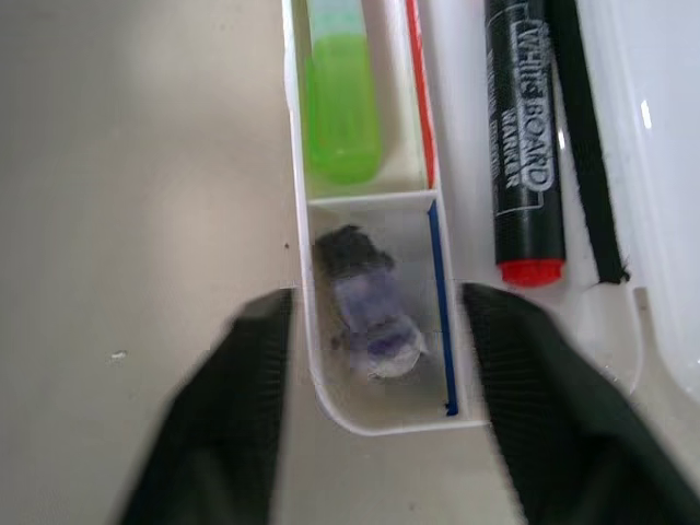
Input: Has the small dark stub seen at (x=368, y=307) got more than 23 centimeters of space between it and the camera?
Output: nope
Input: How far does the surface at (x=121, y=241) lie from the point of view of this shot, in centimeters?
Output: about 13.4 centimeters
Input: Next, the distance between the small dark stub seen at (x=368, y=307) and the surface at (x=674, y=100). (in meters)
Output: about 0.098 meters
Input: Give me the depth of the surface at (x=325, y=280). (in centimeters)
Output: about 12.4 centimeters
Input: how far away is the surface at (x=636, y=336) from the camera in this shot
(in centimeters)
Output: about 11.8 centimeters
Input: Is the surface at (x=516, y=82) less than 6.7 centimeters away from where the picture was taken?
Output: nope
